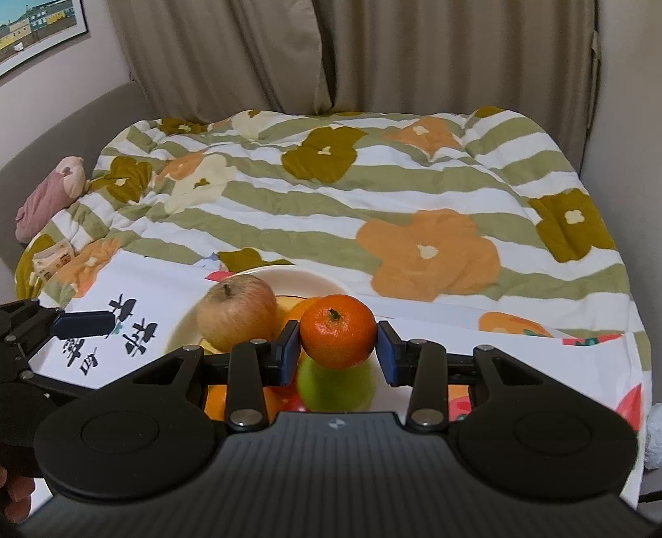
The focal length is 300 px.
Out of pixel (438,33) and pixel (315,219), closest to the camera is pixel (315,219).
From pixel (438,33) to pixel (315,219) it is eighty-four centimetres.
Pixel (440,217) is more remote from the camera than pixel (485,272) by eleven centimetres.
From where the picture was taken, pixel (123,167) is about ninety-nine centimetres away.
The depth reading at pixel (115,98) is one hundred twelve centimetres.
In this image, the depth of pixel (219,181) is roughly eighty-seven centimetres.
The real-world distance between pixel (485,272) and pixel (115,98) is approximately one hundred seventy-two centimetres.
